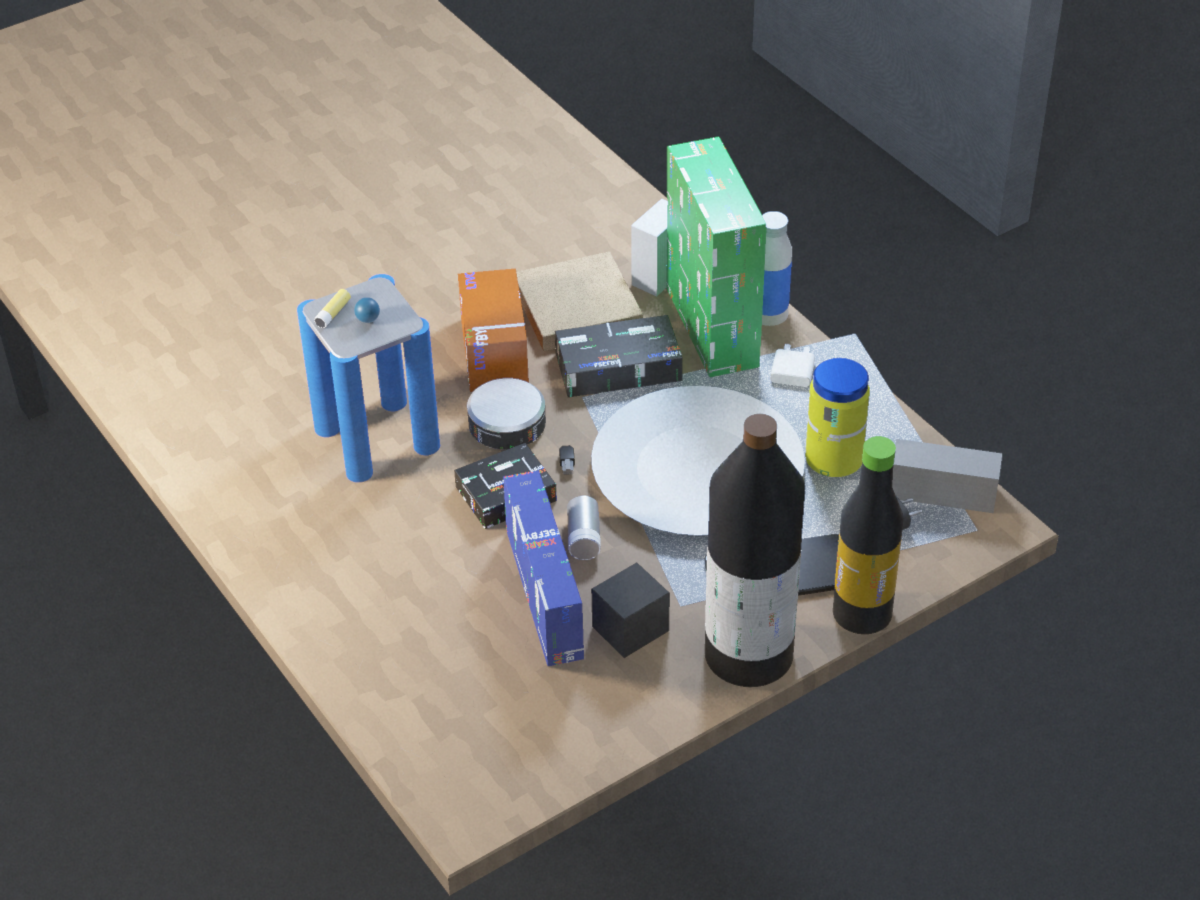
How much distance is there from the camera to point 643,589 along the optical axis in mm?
2132

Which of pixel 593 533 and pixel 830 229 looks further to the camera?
pixel 830 229

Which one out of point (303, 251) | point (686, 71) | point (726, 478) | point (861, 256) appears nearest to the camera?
point (726, 478)

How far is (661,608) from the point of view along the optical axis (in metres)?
2.136

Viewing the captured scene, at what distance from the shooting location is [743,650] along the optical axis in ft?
6.824

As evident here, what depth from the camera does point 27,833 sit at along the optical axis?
3.076 meters

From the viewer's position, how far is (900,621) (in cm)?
217.5

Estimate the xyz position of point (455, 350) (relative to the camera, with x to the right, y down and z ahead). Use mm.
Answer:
(-165, -113, 2477)

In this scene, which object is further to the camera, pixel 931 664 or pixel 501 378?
pixel 931 664

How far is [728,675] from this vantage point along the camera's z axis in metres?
2.114

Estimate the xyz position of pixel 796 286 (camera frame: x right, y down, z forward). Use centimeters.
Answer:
(35.4, -29.4, 391.0)

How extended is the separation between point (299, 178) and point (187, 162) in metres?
0.149

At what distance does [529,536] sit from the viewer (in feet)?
7.056

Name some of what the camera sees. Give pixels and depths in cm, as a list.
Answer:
- block [946, 475]: 225.7 cm
- jar [837, 417]: 225.3 cm

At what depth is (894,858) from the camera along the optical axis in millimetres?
3023

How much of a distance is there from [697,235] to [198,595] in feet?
4.432

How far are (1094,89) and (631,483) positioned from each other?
2.360 meters

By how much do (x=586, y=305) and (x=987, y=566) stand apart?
569 mm
